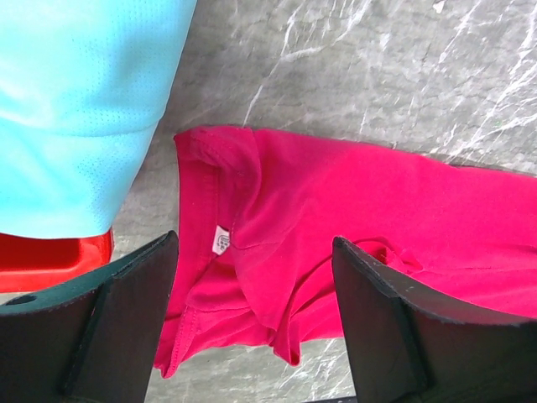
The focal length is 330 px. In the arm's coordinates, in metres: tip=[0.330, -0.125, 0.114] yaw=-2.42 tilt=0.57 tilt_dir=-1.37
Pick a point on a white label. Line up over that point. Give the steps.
White label: at (221, 243)
Going straight down, the gripper lands at: (220, 180)
Error right in the picture ≈ -0.001 m
Error up in the picture ≈ -0.055 m
Picture right, in the arm's axes = (cos(yaw), sin(yaw)) = (cos(-2.42), sin(-2.42)) = (-0.751, -0.661)
Picture up, in the arm's axes = (-sin(yaw), cos(yaw)) = (0.661, -0.751)
Move = error right · picture right + error up · picture up = -0.001 · (-0.751, -0.661) + (-0.055) · (0.661, -0.751) = (-0.036, 0.042) m
Target = tip + move = (0.330, -0.125) + (-0.036, 0.042) = (0.294, -0.083) m
Distance to move = √((-0.036)² + 0.042²) = 0.055 m
Lined up to begin with (within 0.02 m)? 0.055 ≥ 0.02, so no
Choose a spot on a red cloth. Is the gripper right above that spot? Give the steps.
Red cloth: at (451, 227)
Going straight down, the gripper lands at: (220, 180)
Error right in the picture ≈ 0.218 m
Error up in the picture ≈ -0.067 m
Picture right, in the arm's axes = (cos(yaw), sin(yaw)) = (cos(-2.42), sin(-2.42)) = (-0.751, -0.661)
Picture up, in the arm's axes = (-sin(yaw), cos(yaw)) = (0.661, -0.751)
Move = error right · picture right + error up · picture up = 0.218 · (-0.751, -0.661) + (-0.067) · (0.661, -0.751) = (-0.208, -0.094) m
Target = tip + move = (0.330, -0.125) + (-0.208, -0.094) = (0.122, -0.219) m
Distance to move = √((-0.208)² + (-0.094)²) = 0.228 m
Lined up (within 0.02 m)? 0.228 ≥ 0.02, so no
